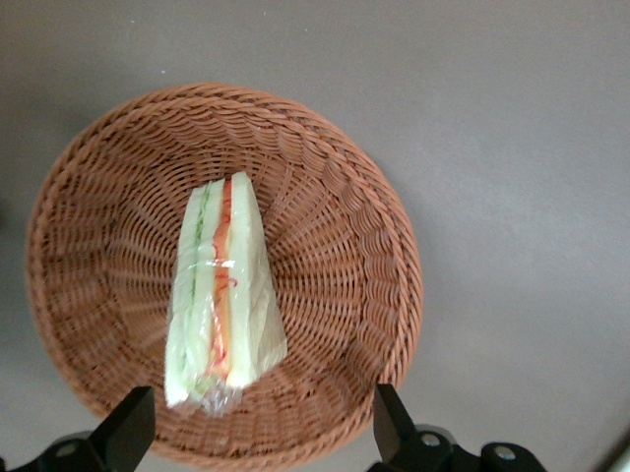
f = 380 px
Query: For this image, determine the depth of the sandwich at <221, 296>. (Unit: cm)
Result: 22.4 centimetres or so.
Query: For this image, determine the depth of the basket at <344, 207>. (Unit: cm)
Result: 29.3 centimetres or so.
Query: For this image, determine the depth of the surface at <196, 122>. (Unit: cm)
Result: 26.3 centimetres or so.
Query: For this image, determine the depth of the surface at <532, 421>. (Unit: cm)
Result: 32.9 centimetres or so.
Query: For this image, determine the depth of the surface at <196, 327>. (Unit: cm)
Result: 21.5 centimetres or so.
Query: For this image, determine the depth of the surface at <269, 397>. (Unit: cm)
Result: 33.0 centimetres or so.
